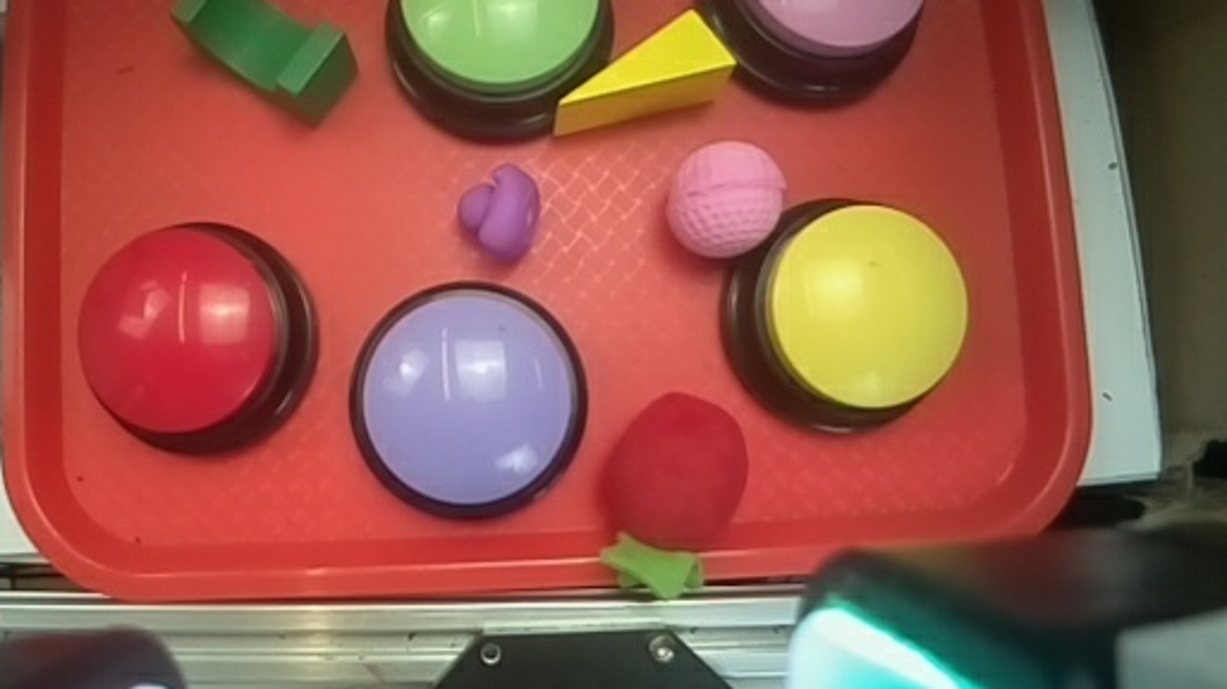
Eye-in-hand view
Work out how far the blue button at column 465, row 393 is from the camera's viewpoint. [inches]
around 10.4 inches
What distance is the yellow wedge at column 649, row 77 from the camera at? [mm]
around 276 millimeters
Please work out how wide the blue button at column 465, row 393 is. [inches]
around 3.1 inches
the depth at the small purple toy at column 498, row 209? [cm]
around 27.5 centimeters
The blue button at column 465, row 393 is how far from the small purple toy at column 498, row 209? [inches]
around 2.6 inches
